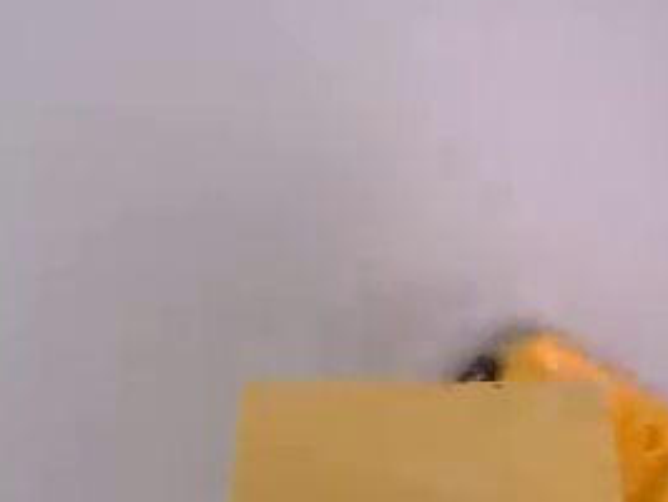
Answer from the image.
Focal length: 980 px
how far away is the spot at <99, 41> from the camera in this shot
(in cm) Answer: Roughly 22.9 cm.
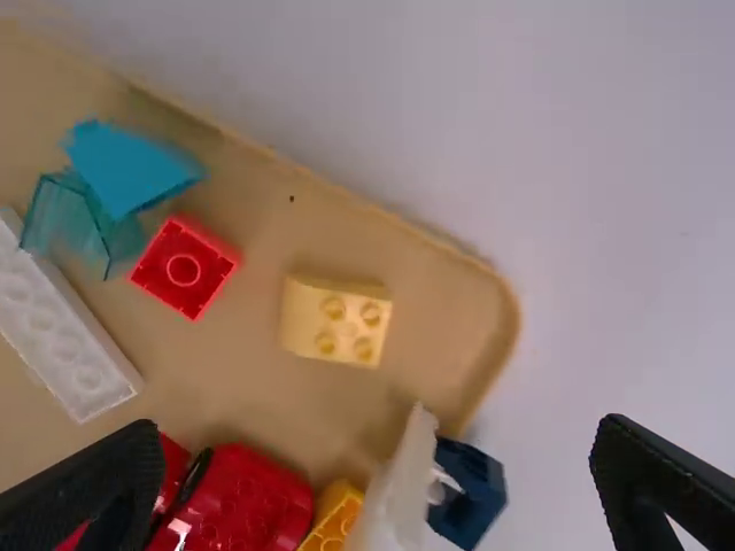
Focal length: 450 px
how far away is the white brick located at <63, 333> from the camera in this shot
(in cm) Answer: Roughly 19.7 cm.
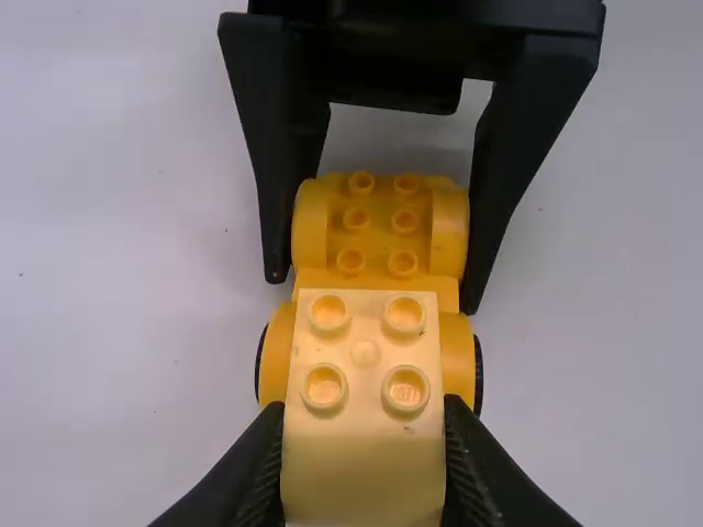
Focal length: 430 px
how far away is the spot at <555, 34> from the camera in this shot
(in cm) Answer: Roughly 10.4 cm.
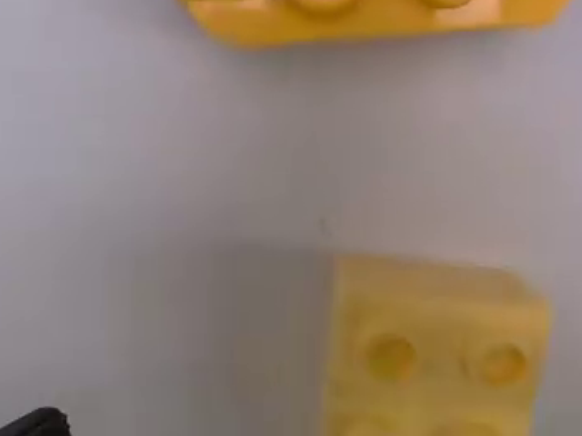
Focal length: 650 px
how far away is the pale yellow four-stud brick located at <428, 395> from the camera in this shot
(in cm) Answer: Roughly 9.4 cm.
